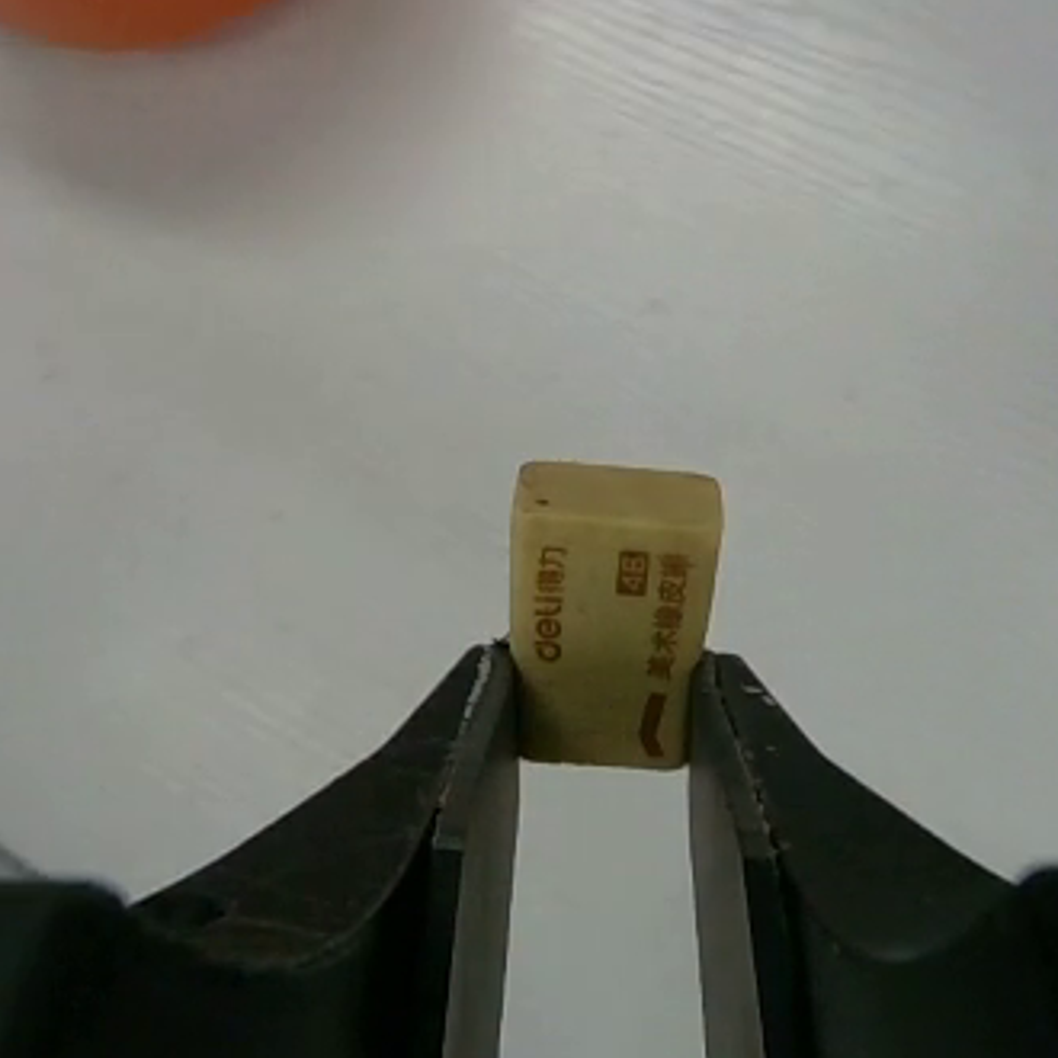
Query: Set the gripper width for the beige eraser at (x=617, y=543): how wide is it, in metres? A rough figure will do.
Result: 0.02m
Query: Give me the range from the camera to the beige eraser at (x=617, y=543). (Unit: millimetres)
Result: 131mm
